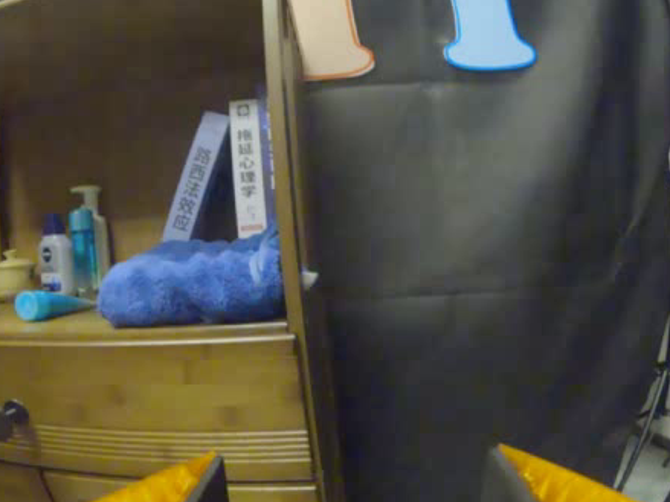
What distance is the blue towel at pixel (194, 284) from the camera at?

373mm

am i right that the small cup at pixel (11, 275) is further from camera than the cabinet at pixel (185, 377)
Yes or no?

yes

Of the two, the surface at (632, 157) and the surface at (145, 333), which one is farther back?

the surface at (632, 157)

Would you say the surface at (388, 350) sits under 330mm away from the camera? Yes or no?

no

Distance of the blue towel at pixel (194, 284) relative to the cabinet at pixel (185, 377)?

85mm

